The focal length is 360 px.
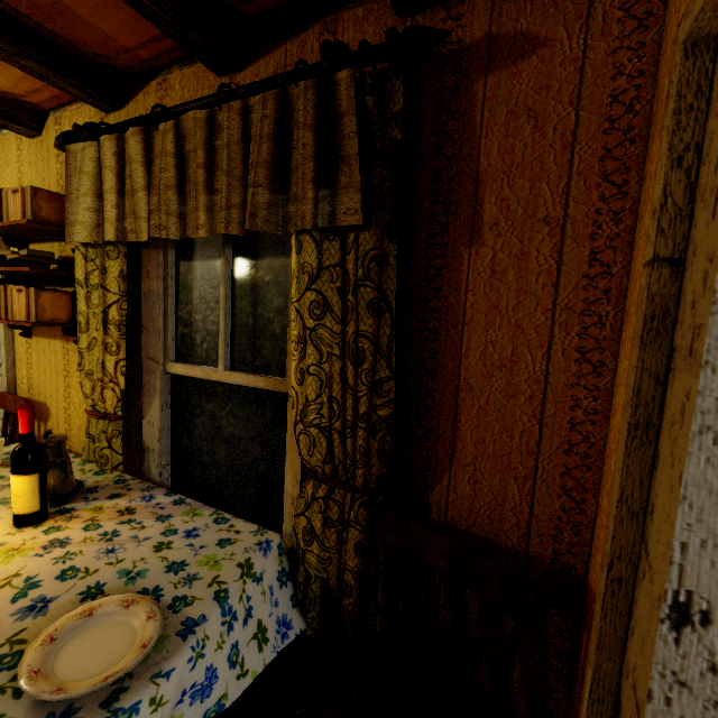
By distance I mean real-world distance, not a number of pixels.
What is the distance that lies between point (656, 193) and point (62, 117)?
3006 millimetres

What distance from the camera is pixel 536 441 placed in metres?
1.15

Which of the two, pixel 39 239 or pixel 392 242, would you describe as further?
pixel 39 239

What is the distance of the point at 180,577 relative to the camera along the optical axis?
119 centimetres

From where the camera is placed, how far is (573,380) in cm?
109

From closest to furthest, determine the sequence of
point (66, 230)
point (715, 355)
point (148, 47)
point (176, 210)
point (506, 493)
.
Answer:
point (715, 355) < point (506, 493) < point (176, 210) < point (148, 47) < point (66, 230)

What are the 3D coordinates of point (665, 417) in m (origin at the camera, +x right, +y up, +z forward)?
(0.52, -0.10, 0.61)

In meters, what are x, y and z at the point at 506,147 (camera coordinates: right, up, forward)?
(0.46, 0.66, 1.13)

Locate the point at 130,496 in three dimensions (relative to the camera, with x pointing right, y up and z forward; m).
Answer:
(-1.07, -0.64, 1.68)

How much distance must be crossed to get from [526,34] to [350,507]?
1631 millimetres

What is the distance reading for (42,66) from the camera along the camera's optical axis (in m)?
1.61

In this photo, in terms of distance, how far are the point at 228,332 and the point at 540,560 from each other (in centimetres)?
158

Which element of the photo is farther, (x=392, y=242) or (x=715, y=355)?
(x=392, y=242)

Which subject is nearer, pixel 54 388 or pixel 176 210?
pixel 176 210

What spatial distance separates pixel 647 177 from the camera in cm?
94

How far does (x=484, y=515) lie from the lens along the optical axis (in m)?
1.24

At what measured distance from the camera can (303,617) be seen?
140cm

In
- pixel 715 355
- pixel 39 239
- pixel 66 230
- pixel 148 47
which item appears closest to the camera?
pixel 715 355

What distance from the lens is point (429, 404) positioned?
1.30 meters

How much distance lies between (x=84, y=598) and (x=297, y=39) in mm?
2100

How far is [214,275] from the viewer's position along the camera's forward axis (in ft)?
5.89

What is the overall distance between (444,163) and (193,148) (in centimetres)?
98

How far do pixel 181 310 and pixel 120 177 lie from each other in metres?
0.65
